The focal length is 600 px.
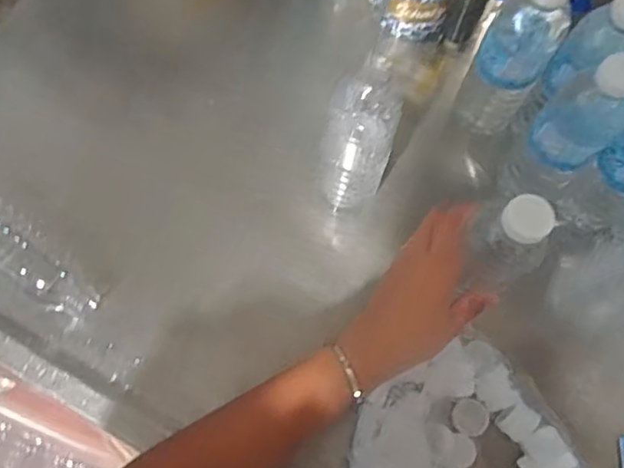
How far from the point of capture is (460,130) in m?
0.63

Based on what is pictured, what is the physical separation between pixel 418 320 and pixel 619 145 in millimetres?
231

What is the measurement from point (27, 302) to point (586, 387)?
51.8cm

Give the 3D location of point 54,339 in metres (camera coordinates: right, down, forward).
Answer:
(-0.241, 0.099, 0.556)

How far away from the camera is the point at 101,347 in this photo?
1.799 ft

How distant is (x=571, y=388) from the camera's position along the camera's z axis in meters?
0.55

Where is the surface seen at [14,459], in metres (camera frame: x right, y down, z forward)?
(-0.443, 0.337, 0.880)

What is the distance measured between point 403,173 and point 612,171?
0.656 feet

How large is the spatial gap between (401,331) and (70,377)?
307 millimetres

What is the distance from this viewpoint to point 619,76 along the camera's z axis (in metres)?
0.43

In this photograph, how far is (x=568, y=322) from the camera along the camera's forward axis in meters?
0.55

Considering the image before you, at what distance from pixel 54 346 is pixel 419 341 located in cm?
34.3

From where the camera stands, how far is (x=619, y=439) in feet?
1.75

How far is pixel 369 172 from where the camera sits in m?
0.53

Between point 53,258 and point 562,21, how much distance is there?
1.620 feet

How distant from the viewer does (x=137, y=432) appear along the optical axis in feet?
1.74

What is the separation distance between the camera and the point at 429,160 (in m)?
0.63

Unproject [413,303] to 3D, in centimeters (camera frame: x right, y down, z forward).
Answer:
(7.6, 5.2, 44.6)
